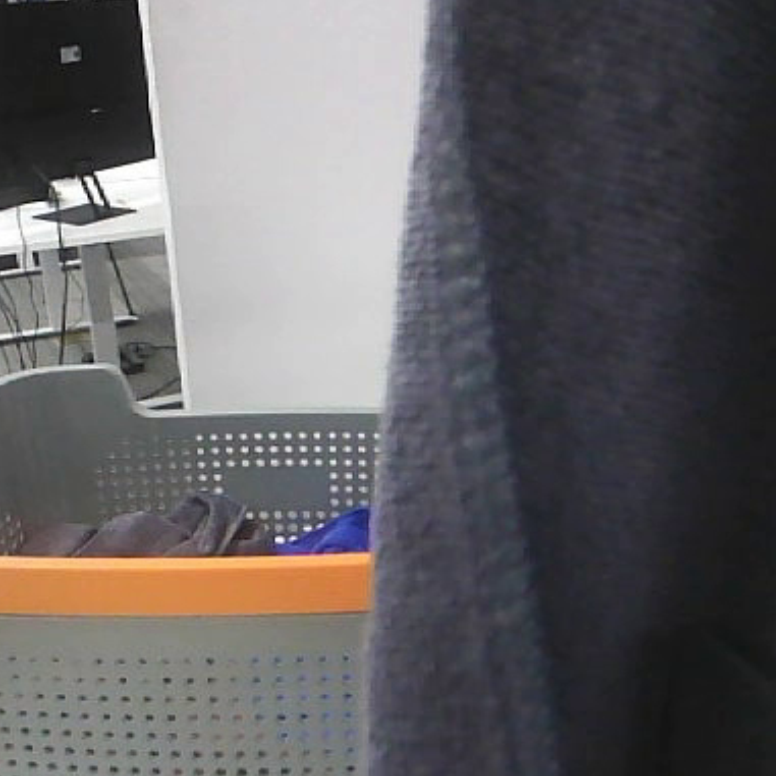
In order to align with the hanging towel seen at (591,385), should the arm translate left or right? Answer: right
